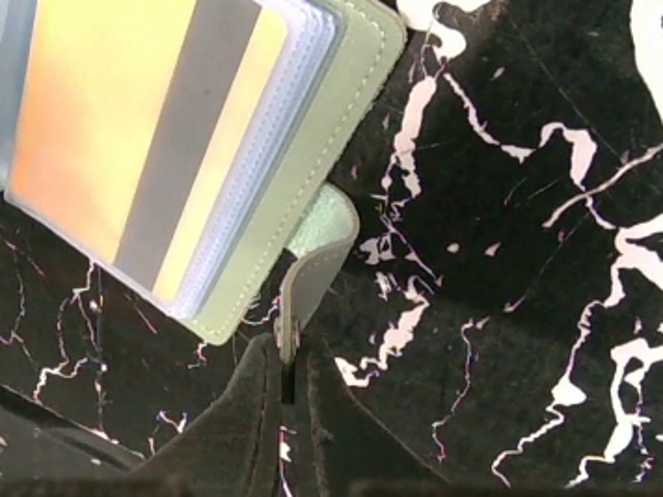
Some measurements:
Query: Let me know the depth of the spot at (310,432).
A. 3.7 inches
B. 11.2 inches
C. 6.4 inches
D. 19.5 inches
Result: A.
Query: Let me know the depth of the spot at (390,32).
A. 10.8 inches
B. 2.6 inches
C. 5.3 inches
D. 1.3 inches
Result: C.
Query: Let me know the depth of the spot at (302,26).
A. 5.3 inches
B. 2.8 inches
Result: A.
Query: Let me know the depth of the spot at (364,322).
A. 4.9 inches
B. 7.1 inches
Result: B.
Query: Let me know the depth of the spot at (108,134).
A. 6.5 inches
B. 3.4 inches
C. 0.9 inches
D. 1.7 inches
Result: A.
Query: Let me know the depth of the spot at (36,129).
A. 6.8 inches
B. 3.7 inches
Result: A.
